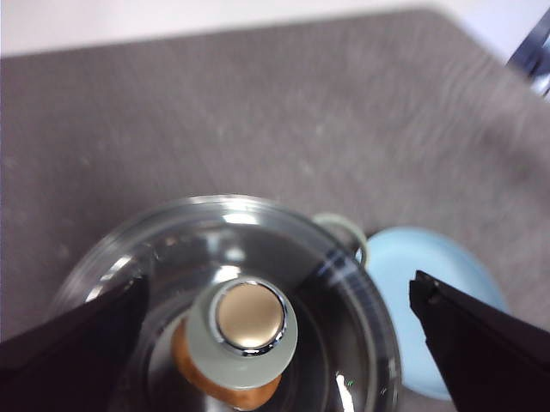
1. So how far is pixel [119, 331] from pixel [161, 281]?
(A) 0.080 m
(B) 0.136 m
(C) 0.395 m
(D) 0.232 m
(D) 0.232 m
2. Estimate how far pixel [376, 209] lies from pixel [485, 172] in the physical scene.
(A) 0.055 m
(B) 0.140 m
(C) 0.223 m
(D) 0.088 m
(C) 0.223 m
3. What distance is there between pixel [149, 276] and pixel [293, 146]?
(A) 0.072 m
(B) 0.333 m
(C) 0.033 m
(D) 0.154 m
(B) 0.333 m
4. Camera-to-pixel [376, 209] range?
(A) 0.546 m
(B) 0.249 m
(A) 0.546 m
